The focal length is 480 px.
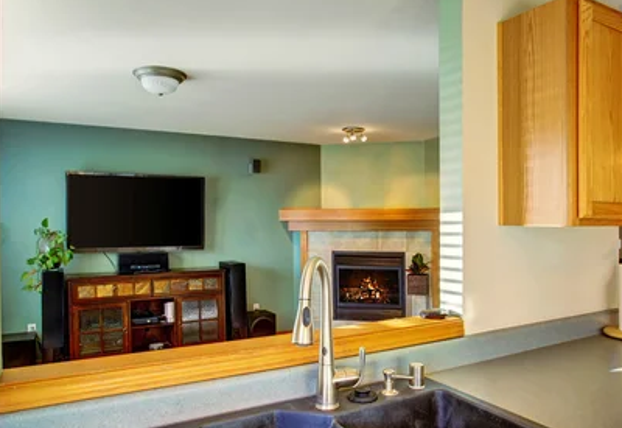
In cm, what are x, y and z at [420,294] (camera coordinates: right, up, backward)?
(121, -89, -520)

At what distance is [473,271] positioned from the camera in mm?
1665

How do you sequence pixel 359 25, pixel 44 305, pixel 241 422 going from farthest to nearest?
pixel 44 305
pixel 359 25
pixel 241 422

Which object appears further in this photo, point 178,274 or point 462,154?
point 178,274

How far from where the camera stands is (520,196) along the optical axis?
1651mm

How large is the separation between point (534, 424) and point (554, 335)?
2.75 feet

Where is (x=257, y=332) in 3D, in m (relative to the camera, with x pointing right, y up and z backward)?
(-0.59, -1.35, -5.61)

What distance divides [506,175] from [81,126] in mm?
4754

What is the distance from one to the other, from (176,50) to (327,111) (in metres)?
1.78

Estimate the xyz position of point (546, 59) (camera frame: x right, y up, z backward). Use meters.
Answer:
(0.79, 0.51, -1.55)

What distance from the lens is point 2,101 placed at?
170 inches

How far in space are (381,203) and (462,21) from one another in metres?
4.40

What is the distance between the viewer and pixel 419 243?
17.4 ft

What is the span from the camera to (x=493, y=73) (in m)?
1.73

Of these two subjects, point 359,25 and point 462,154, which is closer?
point 462,154

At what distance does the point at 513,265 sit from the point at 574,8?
0.90 meters

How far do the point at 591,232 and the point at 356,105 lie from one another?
2.60 meters

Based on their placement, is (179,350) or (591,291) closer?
(179,350)

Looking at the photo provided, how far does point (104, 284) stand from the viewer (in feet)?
16.1

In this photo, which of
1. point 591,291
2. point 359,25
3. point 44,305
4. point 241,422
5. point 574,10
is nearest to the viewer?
point 241,422

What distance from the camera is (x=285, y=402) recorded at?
4.27ft

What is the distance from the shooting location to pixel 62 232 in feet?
16.7

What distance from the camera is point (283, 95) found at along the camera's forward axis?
3.96 m
